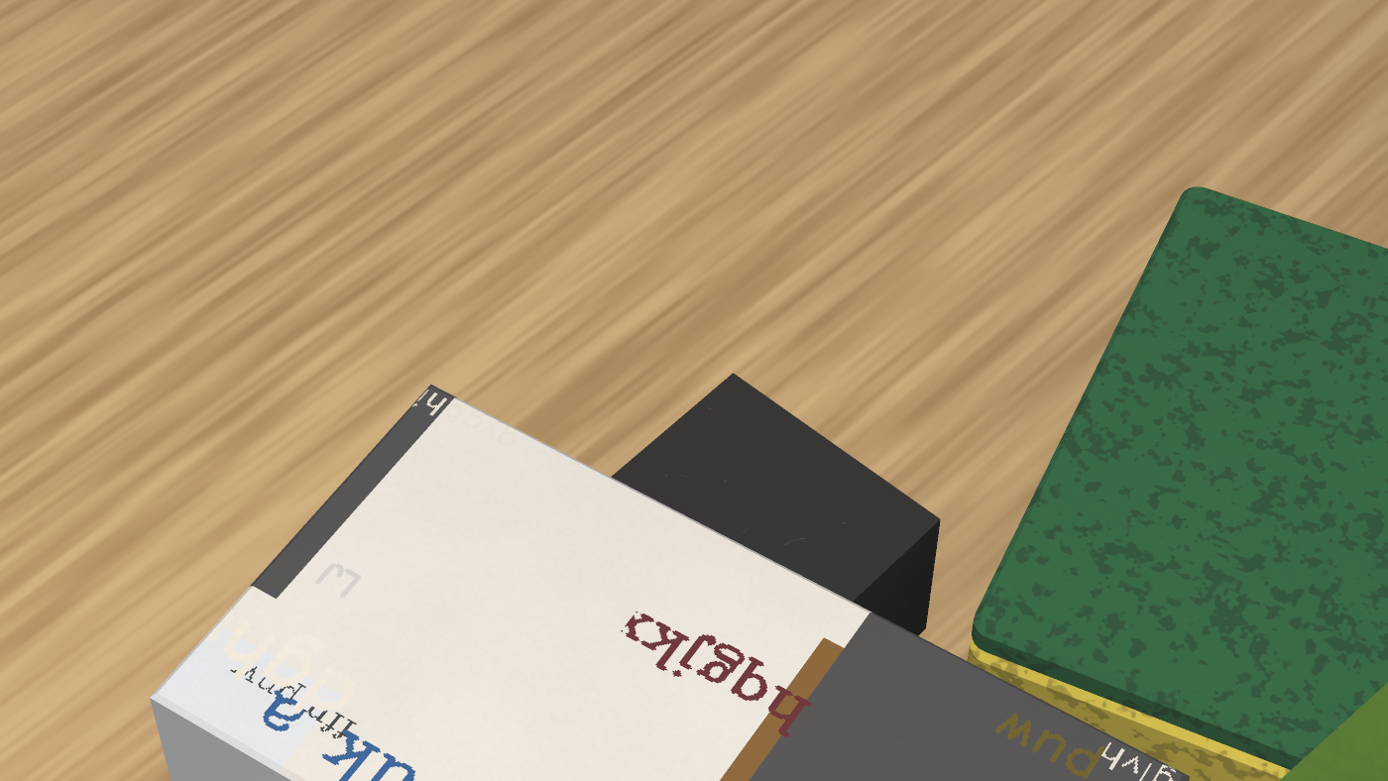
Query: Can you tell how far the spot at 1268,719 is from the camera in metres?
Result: 0.428 meters
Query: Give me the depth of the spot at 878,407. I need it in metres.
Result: 0.512 meters
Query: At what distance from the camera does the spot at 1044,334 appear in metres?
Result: 0.524 meters
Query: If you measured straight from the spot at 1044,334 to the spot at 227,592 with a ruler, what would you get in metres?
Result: 0.158 meters
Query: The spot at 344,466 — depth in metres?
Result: 0.502 meters
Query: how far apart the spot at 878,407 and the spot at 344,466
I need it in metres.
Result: 0.097 meters
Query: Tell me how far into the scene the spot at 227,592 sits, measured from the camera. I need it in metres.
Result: 0.485 meters
